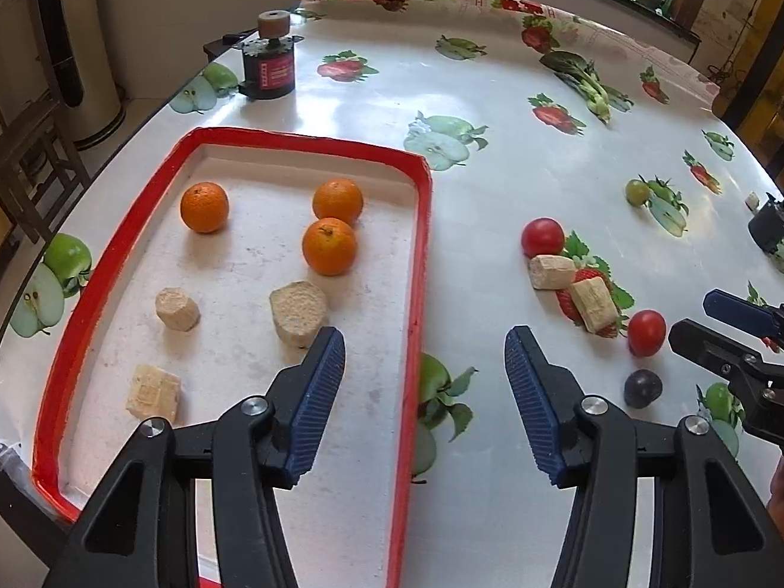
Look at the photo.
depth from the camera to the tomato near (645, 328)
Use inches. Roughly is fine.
~9 in
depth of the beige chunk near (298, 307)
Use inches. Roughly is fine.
~7 in
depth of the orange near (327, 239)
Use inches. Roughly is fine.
~8 in
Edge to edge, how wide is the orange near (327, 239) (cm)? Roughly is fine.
~3 cm
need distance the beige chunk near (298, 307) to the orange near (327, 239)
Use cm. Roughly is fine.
~5 cm
